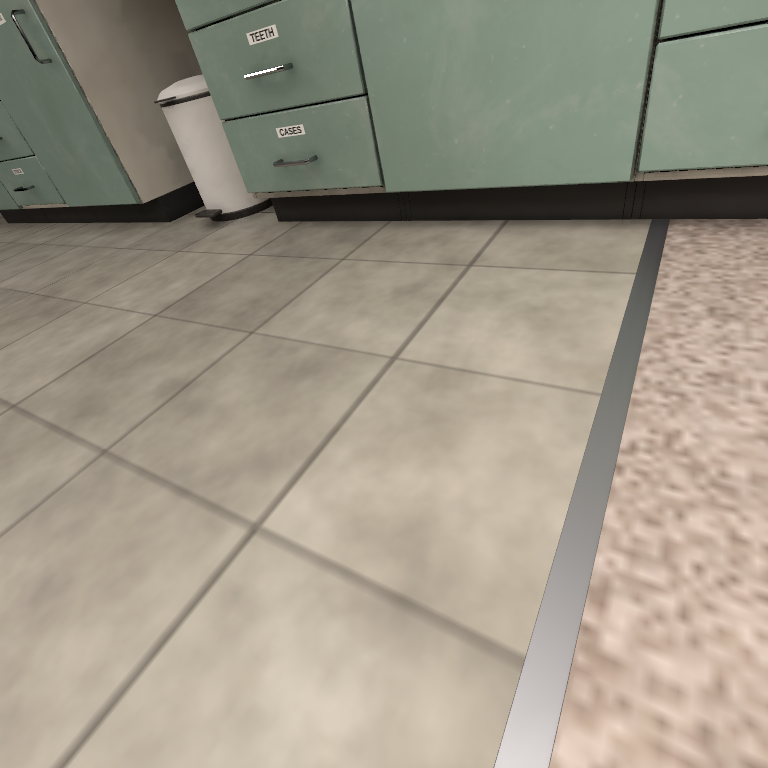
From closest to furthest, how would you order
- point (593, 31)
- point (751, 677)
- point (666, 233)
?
point (751, 677), point (593, 31), point (666, 233)

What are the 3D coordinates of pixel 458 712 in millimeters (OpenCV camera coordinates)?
(52, 228, 298)

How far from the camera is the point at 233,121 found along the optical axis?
3.500 ft

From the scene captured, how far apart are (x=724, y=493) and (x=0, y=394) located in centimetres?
110.1

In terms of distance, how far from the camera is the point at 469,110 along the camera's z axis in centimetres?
79.0

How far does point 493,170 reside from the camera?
0.834m

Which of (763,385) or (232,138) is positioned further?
(232,138)

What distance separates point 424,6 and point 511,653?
0.931 metres

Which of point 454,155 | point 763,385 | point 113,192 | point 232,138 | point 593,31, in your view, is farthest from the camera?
point 113,192

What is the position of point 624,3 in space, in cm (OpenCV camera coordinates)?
(34.0, -53.8, 60.7)

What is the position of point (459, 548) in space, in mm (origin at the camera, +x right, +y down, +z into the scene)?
(68, 149, 390)

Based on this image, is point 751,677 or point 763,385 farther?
point 763,385

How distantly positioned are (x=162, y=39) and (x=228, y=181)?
23.14 inches

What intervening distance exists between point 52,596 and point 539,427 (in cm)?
53.9

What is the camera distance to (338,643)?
1.141 ft

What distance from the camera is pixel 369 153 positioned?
3.084 ft

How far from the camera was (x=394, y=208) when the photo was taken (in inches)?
42.70

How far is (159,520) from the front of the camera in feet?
1.595

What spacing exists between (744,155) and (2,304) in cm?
172.9

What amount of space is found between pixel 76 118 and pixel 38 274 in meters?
0.507

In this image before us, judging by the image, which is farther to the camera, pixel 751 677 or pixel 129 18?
pixel 129 18

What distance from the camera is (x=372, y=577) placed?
0.385 m

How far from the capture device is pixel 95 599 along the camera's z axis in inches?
16.69
